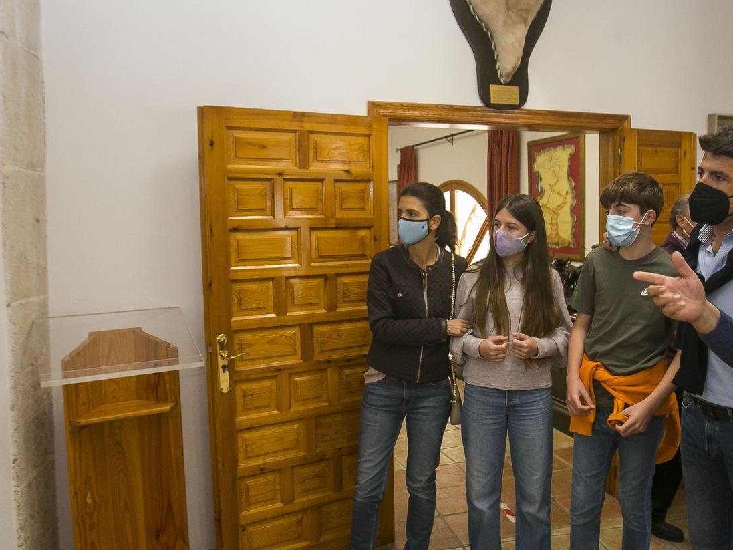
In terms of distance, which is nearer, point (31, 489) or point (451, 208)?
point (31, 489)

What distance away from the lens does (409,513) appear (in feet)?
8.43

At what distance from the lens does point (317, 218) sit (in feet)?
9.25

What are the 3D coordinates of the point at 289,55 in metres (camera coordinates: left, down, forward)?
(0.37, -1.09, 2.94)

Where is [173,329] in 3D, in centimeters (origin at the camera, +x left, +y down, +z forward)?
(80, 23, 256)

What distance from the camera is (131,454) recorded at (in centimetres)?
263

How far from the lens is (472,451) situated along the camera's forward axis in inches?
92.6

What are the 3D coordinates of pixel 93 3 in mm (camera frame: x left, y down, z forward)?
(1217, -1227, 2737)

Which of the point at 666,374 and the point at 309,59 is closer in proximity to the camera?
the point at 666,374

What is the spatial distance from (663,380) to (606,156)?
1874mm

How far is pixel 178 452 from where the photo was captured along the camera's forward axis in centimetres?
263

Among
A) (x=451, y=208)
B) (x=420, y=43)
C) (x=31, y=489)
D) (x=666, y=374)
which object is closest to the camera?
(x=666, y=374)

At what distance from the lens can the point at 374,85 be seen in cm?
305

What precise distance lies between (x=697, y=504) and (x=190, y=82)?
108 inches

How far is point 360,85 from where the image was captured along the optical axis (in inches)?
119

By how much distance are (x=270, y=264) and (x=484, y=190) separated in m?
5.60

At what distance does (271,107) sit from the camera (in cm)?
295

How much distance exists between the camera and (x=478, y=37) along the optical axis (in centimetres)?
312

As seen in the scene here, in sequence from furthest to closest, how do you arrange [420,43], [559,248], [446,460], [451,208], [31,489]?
[451,208]
[559,248]
[446,460]
[420,43]
[31,489]

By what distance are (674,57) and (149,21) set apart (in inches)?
118

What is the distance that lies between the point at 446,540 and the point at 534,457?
44.7 inches

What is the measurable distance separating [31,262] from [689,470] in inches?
105

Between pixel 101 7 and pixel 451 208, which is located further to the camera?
pixel 451 208
